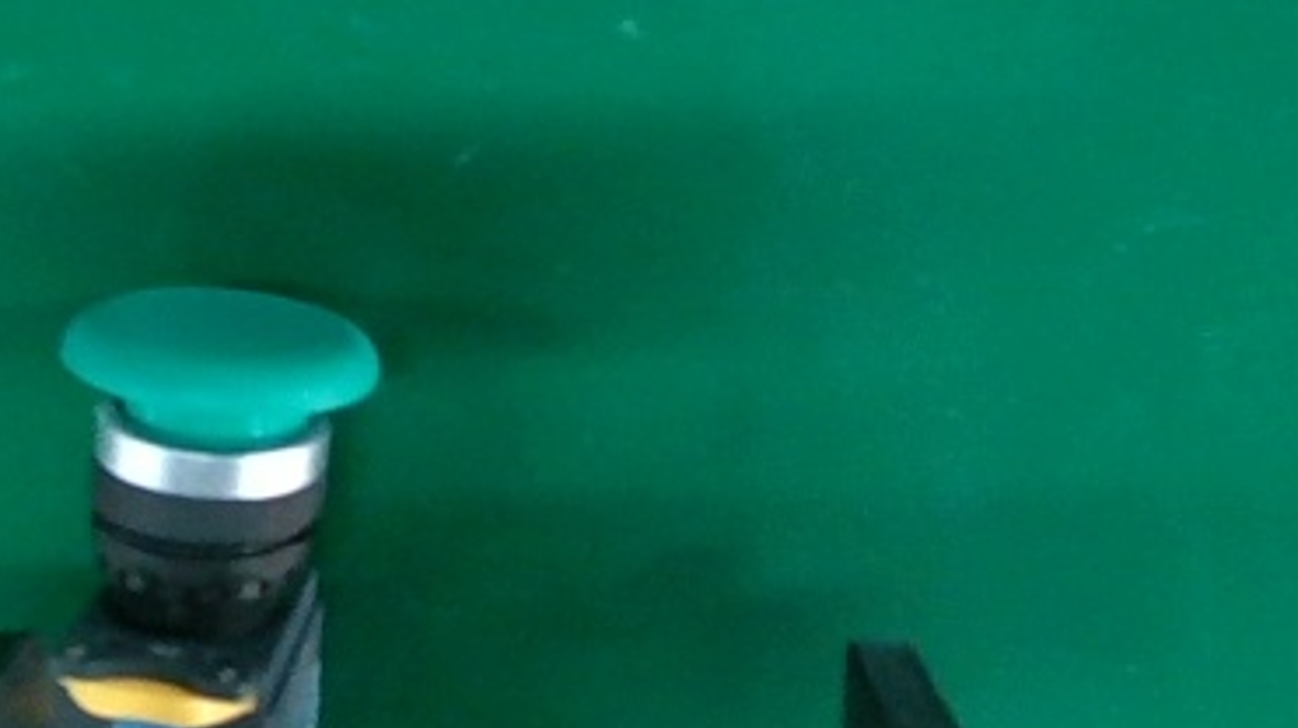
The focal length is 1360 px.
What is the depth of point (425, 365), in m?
0.19
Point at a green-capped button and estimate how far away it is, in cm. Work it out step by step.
Location: (208, 369)
Endpoints: (71, 369), (379, 369)
Span in pixels = 379 - 71 = 308 px
Physical span ≈ 3.9 cm
Depth = focal length * physical span / span in pixels = 1360 * 3.9 / 308 = 17.2 cm
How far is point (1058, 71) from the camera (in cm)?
18.1
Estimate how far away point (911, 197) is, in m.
0.18
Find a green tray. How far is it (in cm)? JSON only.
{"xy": [1079, 274], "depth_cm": 18.6}
